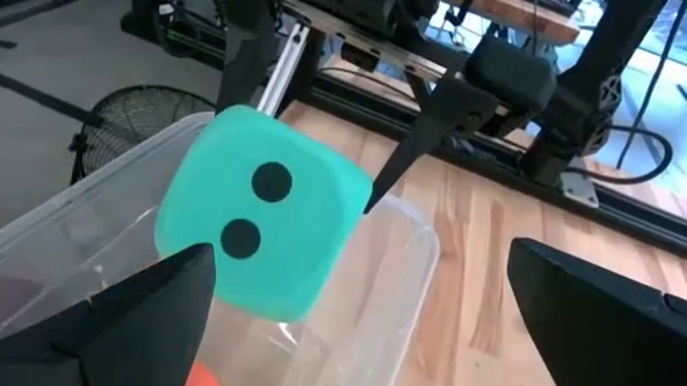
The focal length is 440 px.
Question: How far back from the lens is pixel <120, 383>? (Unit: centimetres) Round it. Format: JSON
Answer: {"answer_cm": 7}

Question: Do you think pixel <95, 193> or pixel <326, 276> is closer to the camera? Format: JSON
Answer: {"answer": "pixel <326, 276>"}

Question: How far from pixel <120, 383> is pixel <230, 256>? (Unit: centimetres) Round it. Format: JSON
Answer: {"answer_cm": 13}

